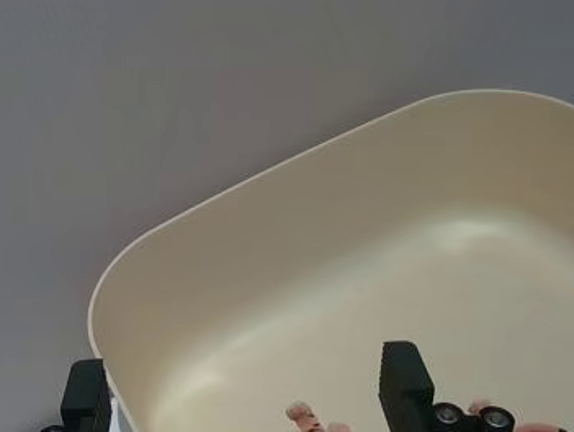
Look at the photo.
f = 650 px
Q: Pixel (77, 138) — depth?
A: 221 millimeters.
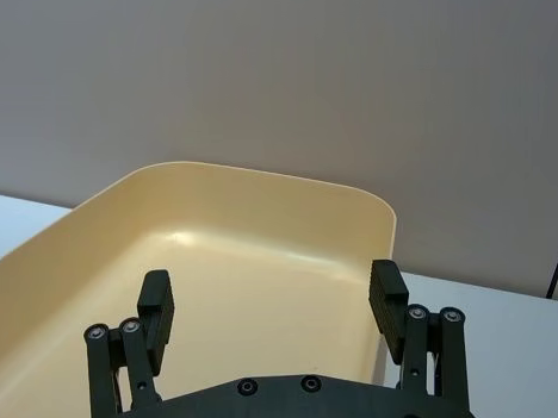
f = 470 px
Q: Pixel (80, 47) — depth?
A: 433 millimeters.
